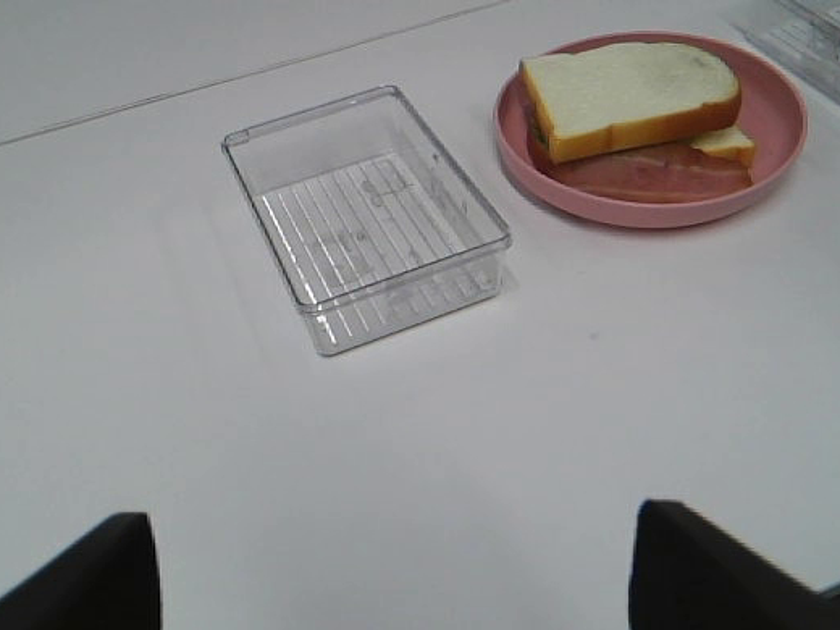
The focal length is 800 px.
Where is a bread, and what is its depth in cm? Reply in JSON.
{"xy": [616, 96], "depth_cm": 53.4}
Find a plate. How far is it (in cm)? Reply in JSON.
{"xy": [771, 117], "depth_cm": 56.3}
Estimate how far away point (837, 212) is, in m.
0.519
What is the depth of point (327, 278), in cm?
52.3
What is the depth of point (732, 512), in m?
0.388
